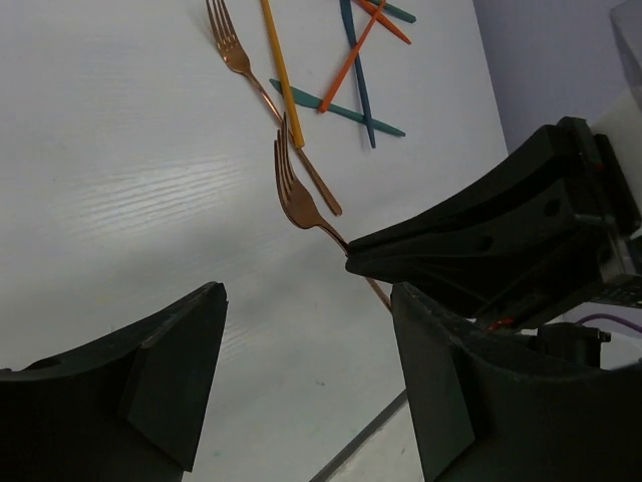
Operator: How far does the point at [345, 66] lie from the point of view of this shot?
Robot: 0.408 m.
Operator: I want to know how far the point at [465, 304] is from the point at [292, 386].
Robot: 0.182 m.
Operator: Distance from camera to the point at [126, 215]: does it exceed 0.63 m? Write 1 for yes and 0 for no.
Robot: 0
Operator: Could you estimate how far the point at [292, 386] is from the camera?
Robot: 0.333 m.
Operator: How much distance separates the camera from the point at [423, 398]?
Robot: 0.105 m.
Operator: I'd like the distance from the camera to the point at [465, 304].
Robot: 0.212 m.
